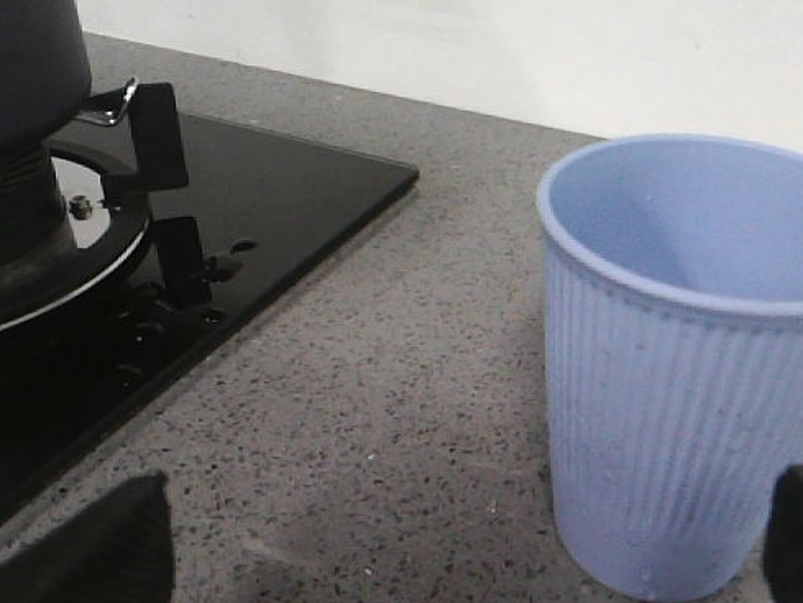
**Question:** Sideways distance, fingertips to the light blue ribbed plastic cup near (724, 273) in inches? Tell me briefly.
**Answer:** It comes to 2.7 inches to the right.

**Question:** Robot self-check: advance 3 inches in gripper direction; still short of the light blue ribbed plastic cup near (724, 273)? Return a boolean.
**Answer:** True

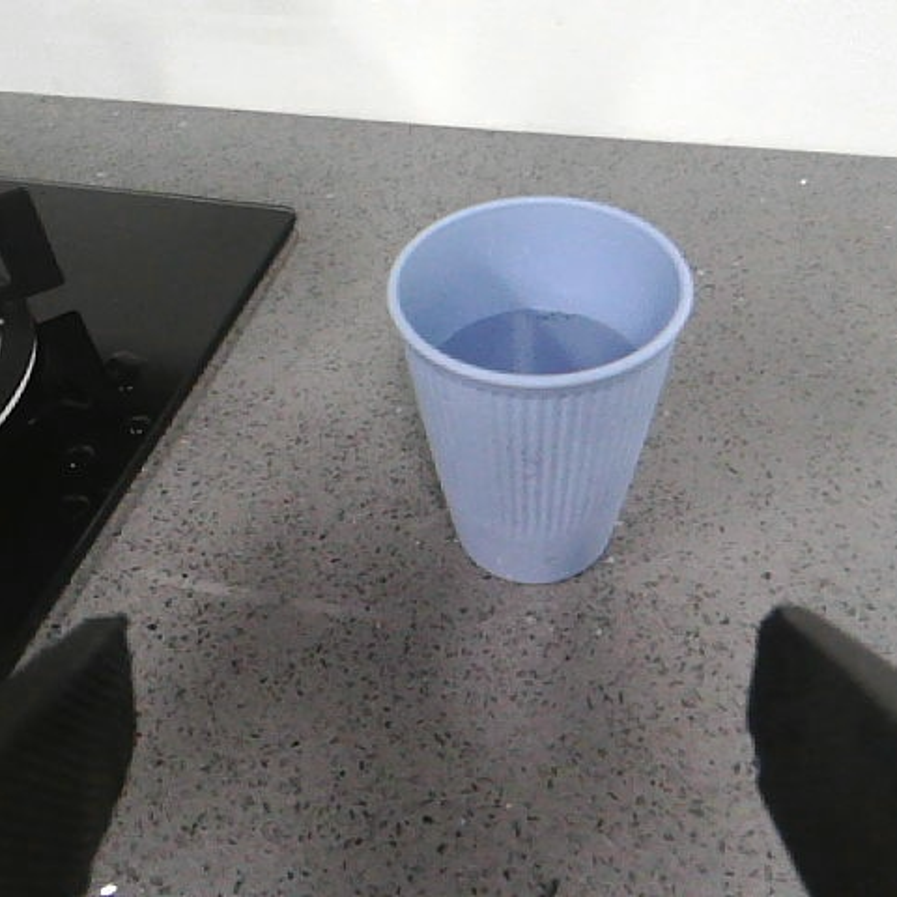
**Question:** Sideways distance, fingertips to the light blue ribbed plastic cup near (541, 309) in inches? Tell me briefly.
**Answer:** It comes to 1.2 inches to the right.

**Question:** Robot self-check: advance 3 inches in gripper direction; still short of the light blue ribbed plastic cup near (541, 309)? Return a boolean.
**Answer:** True

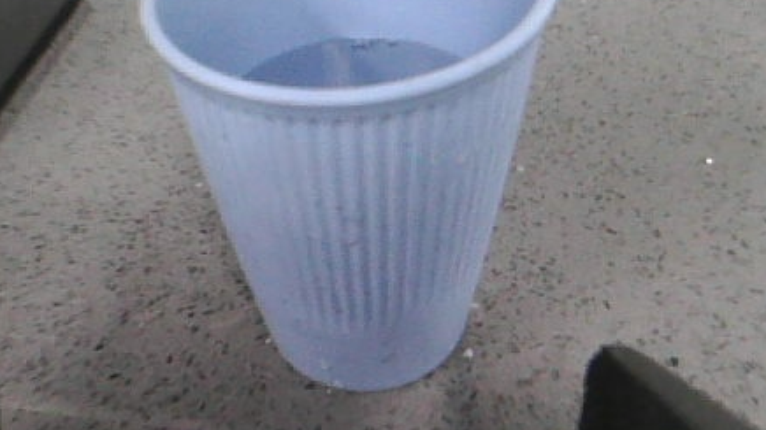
**Question:** Sideways distance, fingertips to the light blue ribbed plastic cup near (357, 193) in inches? Tell me briefly.
**Answer:** It comes to 0.4 inches to the right.

**Question:** Robot self-check: advance 1 inch in gripper direction; still short of the light blue ribbed plastic cup near (357, 193)? Return a boolean.
**Answer:** True

